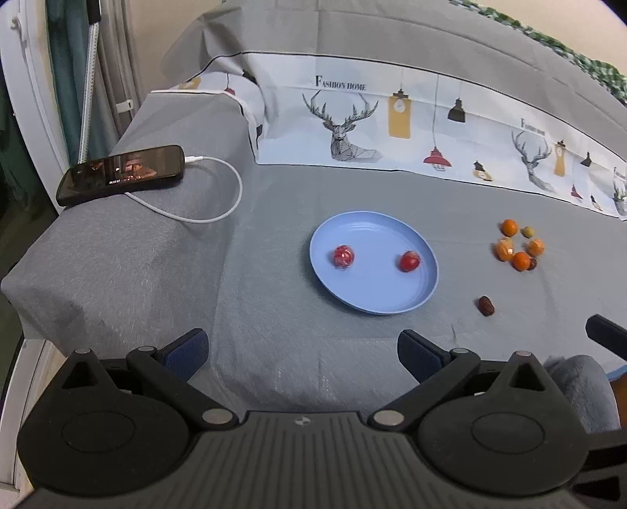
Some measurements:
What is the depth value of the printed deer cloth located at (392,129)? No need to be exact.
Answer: 25 in
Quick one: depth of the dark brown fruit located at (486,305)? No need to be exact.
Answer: 15 in
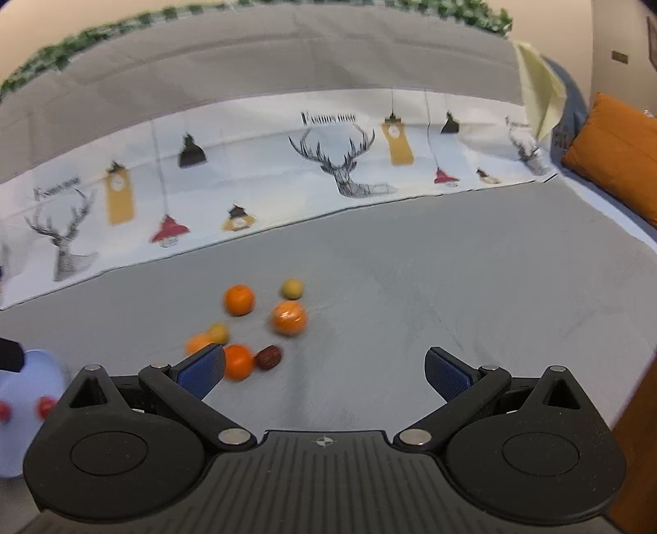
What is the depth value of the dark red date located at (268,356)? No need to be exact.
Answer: 12 in
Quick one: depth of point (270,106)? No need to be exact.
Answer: 21 in
